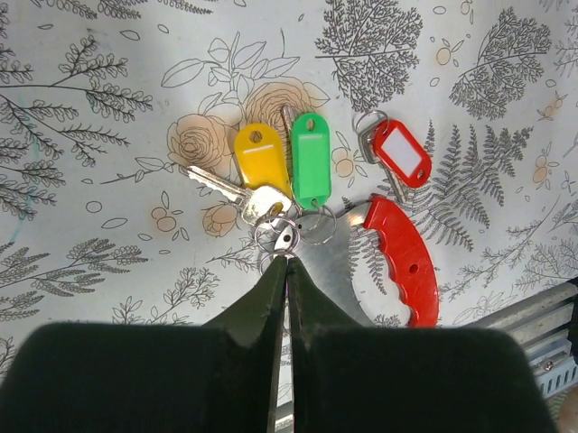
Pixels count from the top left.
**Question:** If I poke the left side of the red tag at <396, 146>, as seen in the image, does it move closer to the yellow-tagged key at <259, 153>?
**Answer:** No

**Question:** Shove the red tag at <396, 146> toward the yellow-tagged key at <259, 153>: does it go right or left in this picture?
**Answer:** Left

